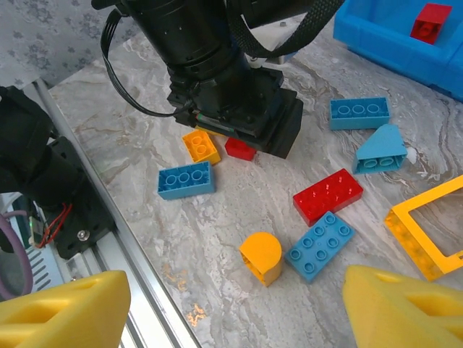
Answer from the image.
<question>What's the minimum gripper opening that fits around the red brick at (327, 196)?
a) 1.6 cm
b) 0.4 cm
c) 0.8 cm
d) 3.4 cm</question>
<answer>d</answer>
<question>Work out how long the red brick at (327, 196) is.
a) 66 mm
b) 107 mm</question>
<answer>a</answer>
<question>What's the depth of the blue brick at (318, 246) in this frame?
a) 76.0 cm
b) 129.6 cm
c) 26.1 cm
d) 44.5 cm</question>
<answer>c</answer>
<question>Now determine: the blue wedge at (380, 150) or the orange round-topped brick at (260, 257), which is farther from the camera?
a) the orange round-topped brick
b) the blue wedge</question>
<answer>b</answer>
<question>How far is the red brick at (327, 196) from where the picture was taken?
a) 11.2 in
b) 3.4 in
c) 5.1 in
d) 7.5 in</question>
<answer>a</answer>
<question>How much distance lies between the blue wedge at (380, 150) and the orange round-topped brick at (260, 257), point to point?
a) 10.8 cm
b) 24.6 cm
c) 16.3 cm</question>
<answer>c</answer>
